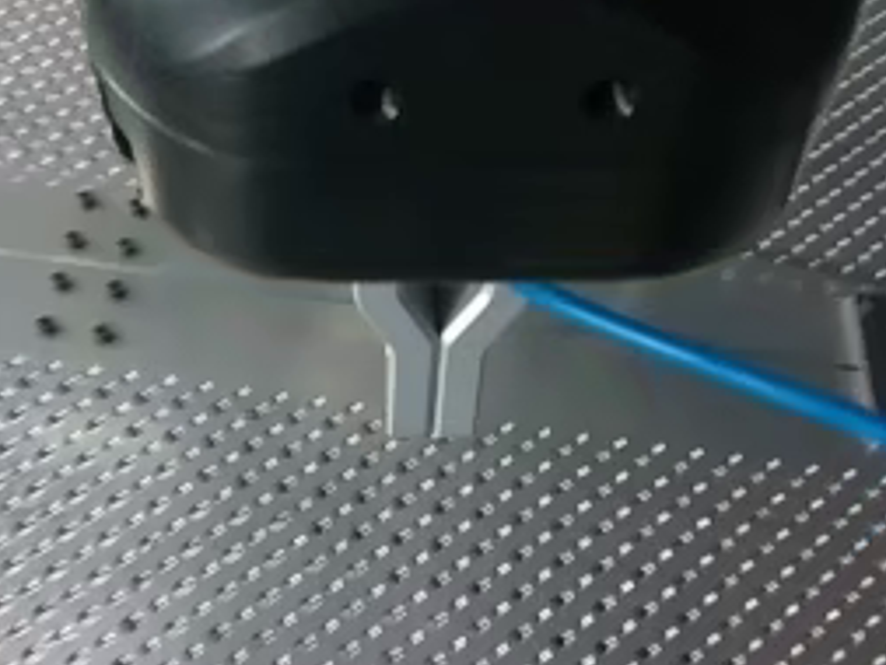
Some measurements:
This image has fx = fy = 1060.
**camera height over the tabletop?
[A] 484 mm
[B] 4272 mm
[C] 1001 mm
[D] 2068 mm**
[A] 484 mm

